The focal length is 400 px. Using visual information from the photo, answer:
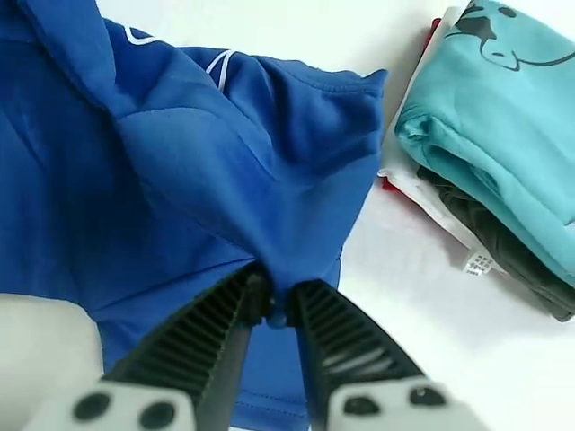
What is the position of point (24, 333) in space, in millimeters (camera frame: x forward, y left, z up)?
(200, 134, -58)

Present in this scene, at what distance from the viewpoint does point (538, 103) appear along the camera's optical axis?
0.221m

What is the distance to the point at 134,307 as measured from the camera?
203 mm

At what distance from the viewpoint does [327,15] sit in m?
0.285

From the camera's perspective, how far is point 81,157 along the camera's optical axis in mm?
217

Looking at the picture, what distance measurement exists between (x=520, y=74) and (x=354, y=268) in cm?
14.6

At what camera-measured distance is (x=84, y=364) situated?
0.202m

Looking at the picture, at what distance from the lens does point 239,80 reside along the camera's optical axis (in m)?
0.225

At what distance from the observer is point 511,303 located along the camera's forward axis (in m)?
0.262

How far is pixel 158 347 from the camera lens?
0.092m

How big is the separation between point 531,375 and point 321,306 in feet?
0.705

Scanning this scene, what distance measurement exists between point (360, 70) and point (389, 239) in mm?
118

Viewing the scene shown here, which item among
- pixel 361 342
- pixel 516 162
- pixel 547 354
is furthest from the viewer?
pixel 547 354

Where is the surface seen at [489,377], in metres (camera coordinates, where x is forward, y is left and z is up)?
(0.248, -0.118, -0.099)

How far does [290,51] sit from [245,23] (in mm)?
34

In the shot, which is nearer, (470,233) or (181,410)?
(181,410)

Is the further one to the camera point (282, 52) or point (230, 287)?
point (282, 52)

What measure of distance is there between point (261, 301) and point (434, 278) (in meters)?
0.163

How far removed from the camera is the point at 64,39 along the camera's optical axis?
0.693 ft

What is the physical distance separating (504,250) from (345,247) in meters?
0.087

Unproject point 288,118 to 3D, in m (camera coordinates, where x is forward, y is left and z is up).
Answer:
(0.220, 0.004, 0.053)

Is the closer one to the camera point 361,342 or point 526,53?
point 361,342

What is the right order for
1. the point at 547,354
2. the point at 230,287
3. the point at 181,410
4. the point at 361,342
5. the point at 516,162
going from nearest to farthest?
the point at 181,410 < the point at 361,342 < the point at 230,287 < the point at 516,162 < the point at 547,354
